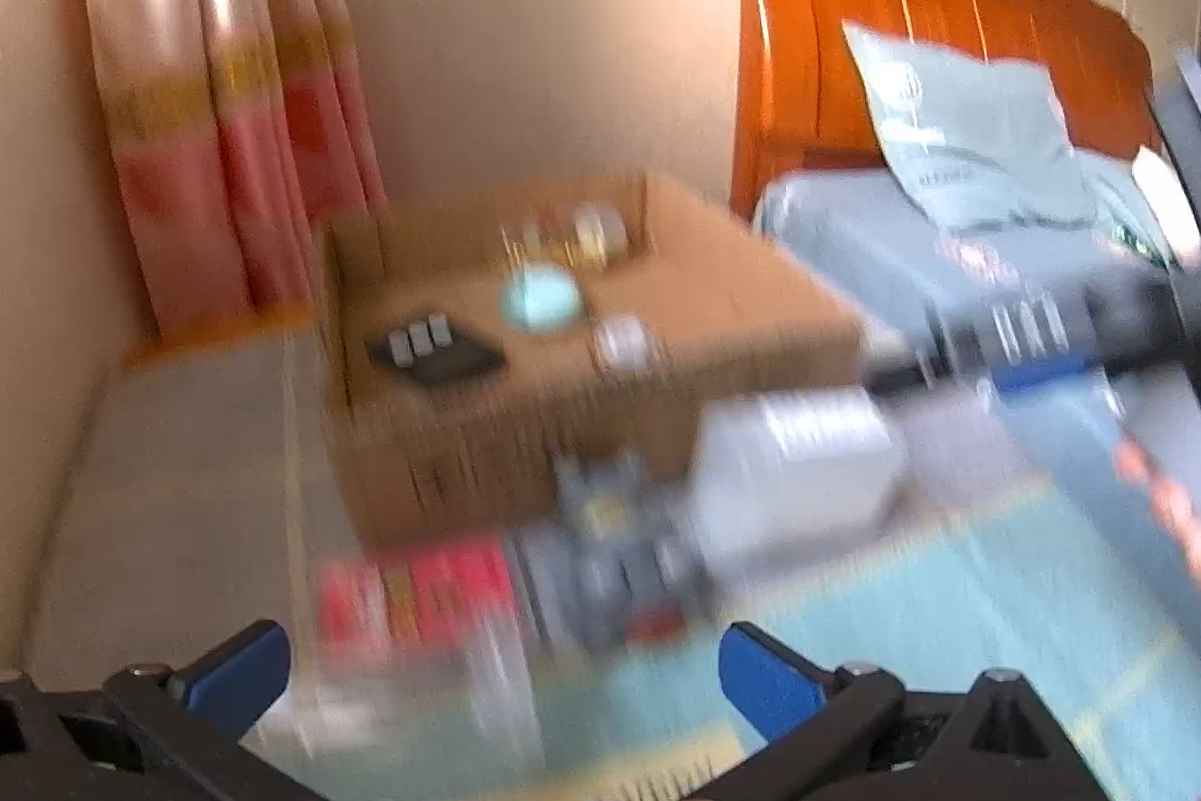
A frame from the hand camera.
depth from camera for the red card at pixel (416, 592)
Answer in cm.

26.3 cm, roughly.

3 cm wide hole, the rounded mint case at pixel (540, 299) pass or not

no

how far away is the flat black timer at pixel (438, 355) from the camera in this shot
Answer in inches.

I'd say 13.9 in.

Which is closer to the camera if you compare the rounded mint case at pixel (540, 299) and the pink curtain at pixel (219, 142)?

The rounded mint case is nearer the lens.

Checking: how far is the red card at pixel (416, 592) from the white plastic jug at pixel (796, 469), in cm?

Around 15.8 cm.

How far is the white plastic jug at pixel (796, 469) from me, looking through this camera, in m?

About 0.235 m.

